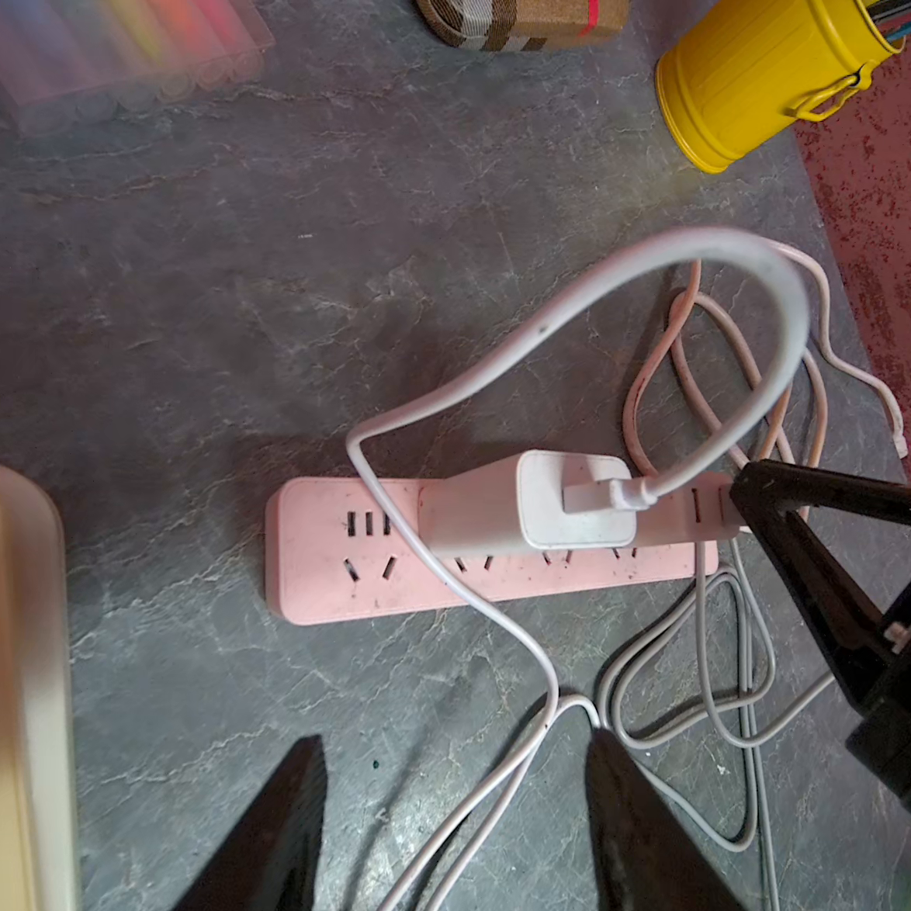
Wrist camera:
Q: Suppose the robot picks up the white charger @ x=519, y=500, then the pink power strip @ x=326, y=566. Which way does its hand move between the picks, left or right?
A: left
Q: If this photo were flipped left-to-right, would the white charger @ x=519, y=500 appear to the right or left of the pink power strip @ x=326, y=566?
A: left
